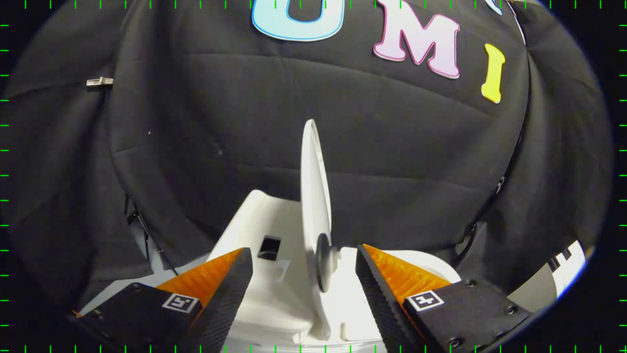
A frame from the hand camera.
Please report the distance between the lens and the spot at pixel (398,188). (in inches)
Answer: 31.4 inches
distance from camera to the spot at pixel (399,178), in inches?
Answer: 30.5 inches
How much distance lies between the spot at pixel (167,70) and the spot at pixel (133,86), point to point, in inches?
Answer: 6.4 inches
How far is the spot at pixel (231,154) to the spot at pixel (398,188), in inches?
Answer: 25.0 inches
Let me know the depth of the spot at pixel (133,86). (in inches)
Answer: 19.5 inches
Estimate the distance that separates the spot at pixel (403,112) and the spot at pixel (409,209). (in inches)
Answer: 18.4 inches
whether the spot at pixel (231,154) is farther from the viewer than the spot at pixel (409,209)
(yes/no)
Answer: no
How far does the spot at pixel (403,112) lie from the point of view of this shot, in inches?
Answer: 25.9 inches
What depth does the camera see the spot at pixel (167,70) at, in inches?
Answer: 19.9 inches
